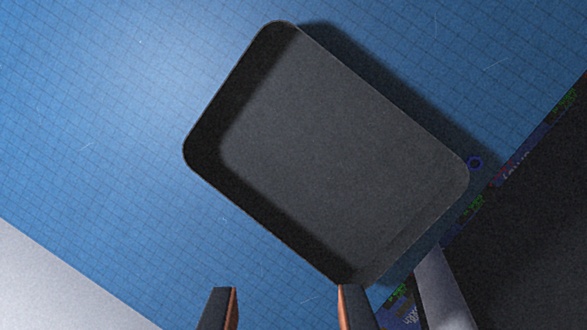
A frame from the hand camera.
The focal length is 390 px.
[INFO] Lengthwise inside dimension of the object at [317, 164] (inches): 10.3
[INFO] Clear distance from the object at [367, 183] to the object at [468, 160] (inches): 0.3
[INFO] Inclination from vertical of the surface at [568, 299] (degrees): 0
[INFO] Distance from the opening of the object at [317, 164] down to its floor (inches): 2.1
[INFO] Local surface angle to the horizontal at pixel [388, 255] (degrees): 90
